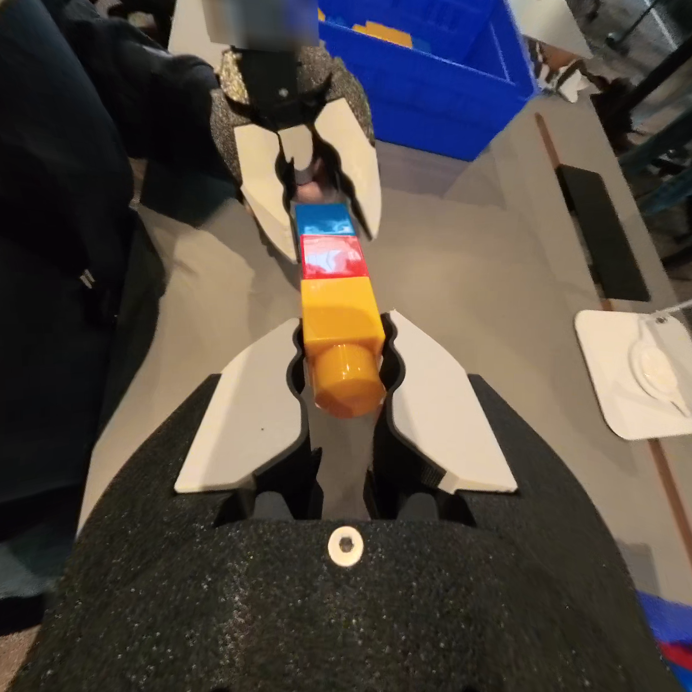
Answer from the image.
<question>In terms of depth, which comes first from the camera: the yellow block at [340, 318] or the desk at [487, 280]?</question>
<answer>the yellow block</answer>
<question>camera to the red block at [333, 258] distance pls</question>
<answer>roughly 14.0cm</answer>
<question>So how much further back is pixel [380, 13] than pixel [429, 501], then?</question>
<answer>roughly 35.1cm</answer>
